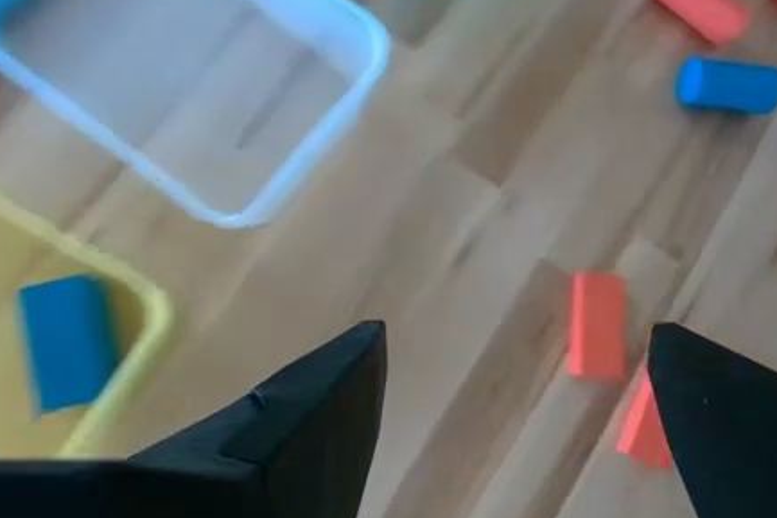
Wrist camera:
Which side of the frame, left or right, is free of the blue block located at x=69, y=339?
right
Is the horizontal gap from the blue block located at x=69, y=339 to the left edge bigger than half the image width?
no
